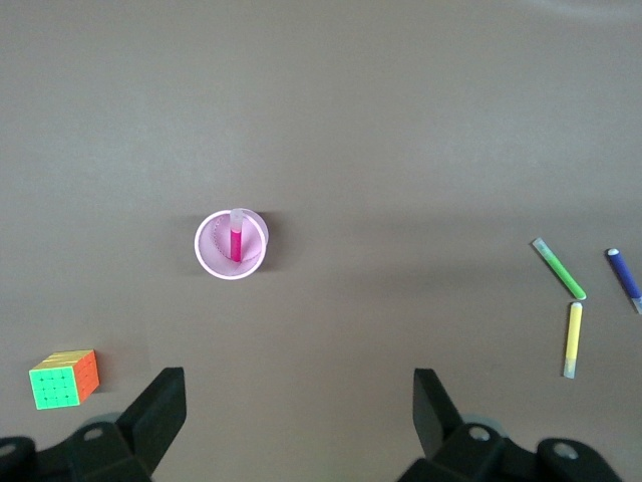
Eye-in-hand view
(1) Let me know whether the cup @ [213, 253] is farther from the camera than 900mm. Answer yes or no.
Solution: No
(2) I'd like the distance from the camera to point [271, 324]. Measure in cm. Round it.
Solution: The distance between the lens and point [271, 324] is 61cm.
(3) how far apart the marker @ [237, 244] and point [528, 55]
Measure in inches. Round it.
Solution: The distance of the marker @ [237, 244] from point [528, 55] is about 20in.
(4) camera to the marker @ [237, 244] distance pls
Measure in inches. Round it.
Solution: The marker @ [237, 244] sits 21in from the camera.
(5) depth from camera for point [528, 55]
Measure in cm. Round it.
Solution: From the lens, point [528, 55] is about 58cm away.
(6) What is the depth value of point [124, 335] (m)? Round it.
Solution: Point [124, 335] appears at a camera distance of 0.60m.
